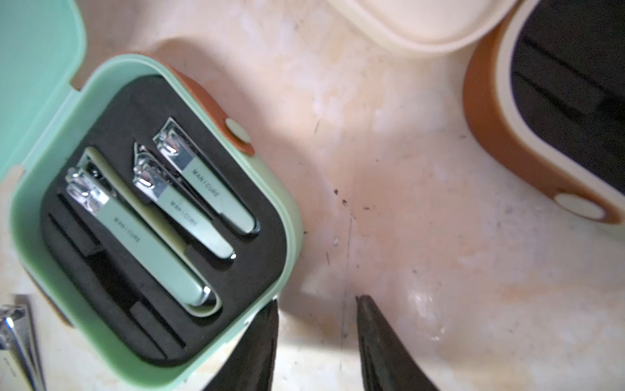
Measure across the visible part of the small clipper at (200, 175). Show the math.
True size: about 5.3 cm
Opposite edges: (161, 129), (249, 233)
Size in the image = sqrt((249 - 161)^2 + (233 - 129)^2) = 136 px
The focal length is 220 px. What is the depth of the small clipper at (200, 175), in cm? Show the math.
Depth = focal length * true size / size in the image = 220 * 5.3 / 136 = 8.6 cm
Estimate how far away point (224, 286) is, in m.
0.095
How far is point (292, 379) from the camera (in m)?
0.108
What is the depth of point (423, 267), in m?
0.095
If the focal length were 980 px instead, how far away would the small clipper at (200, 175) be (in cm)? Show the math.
Depth = focal length * true size / size in the image = 980 * 5.3 / 136 = 38.2 cm
